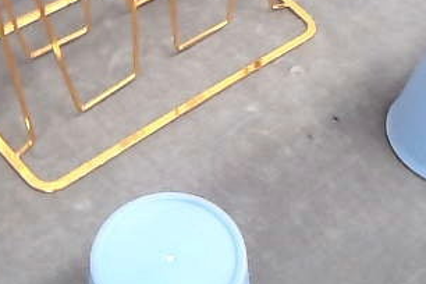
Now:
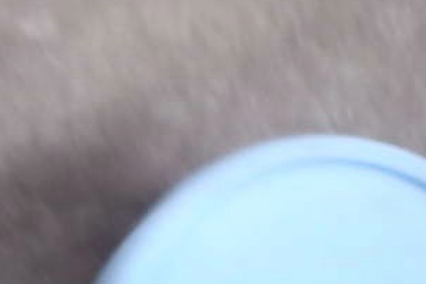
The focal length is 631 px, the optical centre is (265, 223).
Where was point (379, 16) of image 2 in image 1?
[257, 172]
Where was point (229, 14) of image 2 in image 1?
[178, 184]
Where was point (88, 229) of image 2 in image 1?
out of view
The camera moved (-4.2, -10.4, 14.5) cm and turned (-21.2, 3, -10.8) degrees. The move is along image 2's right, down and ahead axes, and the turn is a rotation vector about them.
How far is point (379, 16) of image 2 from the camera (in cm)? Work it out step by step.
Match in image 1: (257, 172)
Lens distortion: small
Corrected for the turn = (257, 172) rotated by (21.2, -3, 10.8) degrees = (256, -85)
Parallax in x = 256 - 379 = -123 px
Pixels from centre = 256 - 265 = -9 px
Depth = (focal length × move right - pixels from centre × move ahead) / parallax = (631 × (-4.2) - (-9) × 14.5) / (-123) = (-2650.2 - (-130.5)) / (-123) = -2519.7 / (-123) = 20.5 cm
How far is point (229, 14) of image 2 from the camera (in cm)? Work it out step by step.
Match in image 1: (178, 184)
Lens distortion: small
Corrected for the turn = (178, 184) rotated by (21.2, -3, 10.8) degrees = (167, -90)
Parallax in y = -90 - 14 = -104 px
Pixels from centre = -90 - 223 = -313 px
Depth = (focal length × move down - pixels from centre × move ahead) / parallax = (631 × (-10.4) - (-313) × 14.5) / (-104) = (-6562.4 - (-4538.5)) / (-104) = -2023.9 / (-104) = 19.5 cm
